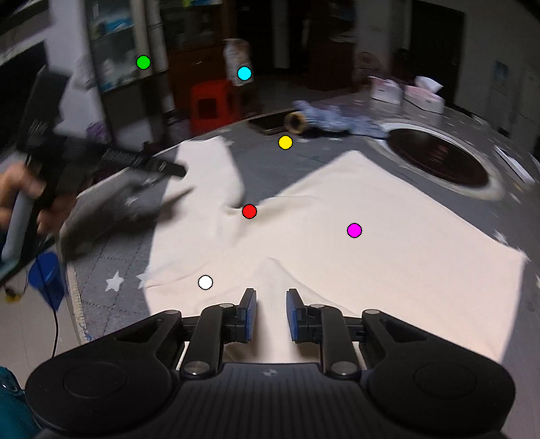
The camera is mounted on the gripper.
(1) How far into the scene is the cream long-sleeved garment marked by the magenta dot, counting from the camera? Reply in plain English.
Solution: Close to 0.233m.
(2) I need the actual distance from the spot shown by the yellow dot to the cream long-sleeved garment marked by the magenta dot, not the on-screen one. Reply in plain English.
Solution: Best guess: 0.223m.
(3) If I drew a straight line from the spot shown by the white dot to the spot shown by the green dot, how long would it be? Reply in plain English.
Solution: My estimate is 1.689m.
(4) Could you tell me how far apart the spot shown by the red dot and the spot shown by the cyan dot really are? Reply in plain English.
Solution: The distance is about 2.168m.
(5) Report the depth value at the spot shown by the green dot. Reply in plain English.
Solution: The camera is 1.179m from the spot shown by the green dot.
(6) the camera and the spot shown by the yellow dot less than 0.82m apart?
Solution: Yep.
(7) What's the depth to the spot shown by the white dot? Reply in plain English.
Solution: Roughly 0.196m from the viewpoint.
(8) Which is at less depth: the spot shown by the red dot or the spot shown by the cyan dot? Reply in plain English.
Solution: Closer: the spot shown by the red dot
